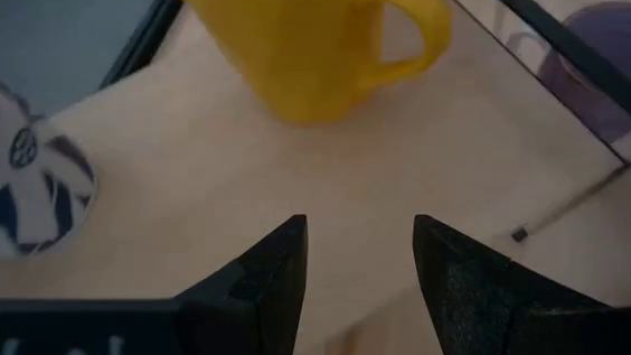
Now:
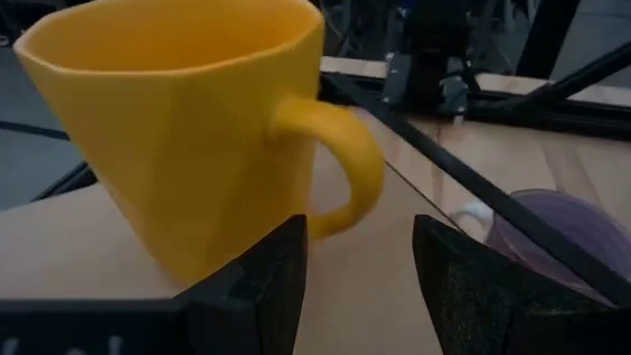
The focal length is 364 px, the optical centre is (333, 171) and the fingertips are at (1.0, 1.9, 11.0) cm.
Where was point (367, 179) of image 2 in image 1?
[437, 38]
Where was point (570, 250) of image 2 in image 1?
[618, 85]
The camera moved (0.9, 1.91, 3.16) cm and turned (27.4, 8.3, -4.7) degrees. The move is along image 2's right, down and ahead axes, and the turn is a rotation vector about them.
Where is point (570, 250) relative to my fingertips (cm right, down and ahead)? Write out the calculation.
Match in image 1: (618, 85)
Lens distortion: small, but the point shifts too little to triangulate reliably
Depth by eye ≈ 12.6 cm
Right of the camera = (x − centre x) × depth ÷ focal length = (570 − 333) × 12.6 ÷ 364 = 8.2 cm
Down from the camera = (y − centre y) × depth ÷ focal length = (250 − 171) × 12.6 ÷ 364 = 2.7 cm
Offset = (right, down, depth) − fingertips = (8.2, 2.7, 12.6) − (1.0, 1.9, 11.0) = (7.2, 0.8, 1.6) cm
Between the fingers? no
